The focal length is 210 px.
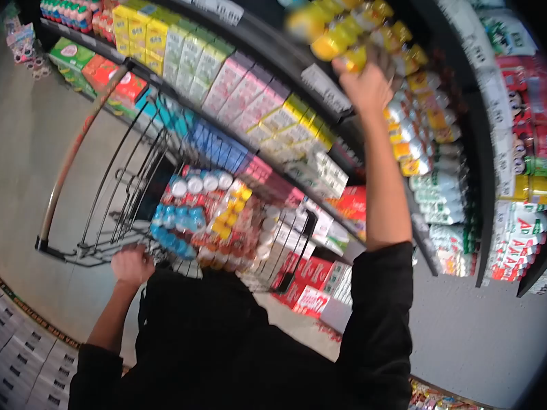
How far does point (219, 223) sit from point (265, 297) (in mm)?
898

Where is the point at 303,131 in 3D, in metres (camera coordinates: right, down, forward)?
(0.068, -0.166, 0.453)

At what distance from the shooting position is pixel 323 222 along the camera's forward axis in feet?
3.33

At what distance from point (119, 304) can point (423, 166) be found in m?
0.71

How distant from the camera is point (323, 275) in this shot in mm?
1146

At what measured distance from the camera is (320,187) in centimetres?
66.5

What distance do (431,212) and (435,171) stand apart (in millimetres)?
144

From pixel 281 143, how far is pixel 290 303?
994 mm

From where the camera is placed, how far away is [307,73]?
277mm

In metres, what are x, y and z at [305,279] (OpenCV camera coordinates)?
(0.202, 0.453, 1.215)

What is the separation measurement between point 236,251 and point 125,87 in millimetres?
772

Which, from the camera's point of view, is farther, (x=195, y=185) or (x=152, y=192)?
(x=195, y=185)

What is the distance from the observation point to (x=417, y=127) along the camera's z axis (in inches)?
13.51

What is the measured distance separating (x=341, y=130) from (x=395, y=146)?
0.15m

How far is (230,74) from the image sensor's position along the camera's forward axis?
1.203ft

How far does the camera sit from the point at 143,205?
1.773ft

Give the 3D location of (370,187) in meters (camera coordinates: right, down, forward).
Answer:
(0.143, -0.026, 0.288)

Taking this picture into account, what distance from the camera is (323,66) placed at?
32.1 centimetres

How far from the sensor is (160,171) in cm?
56.6
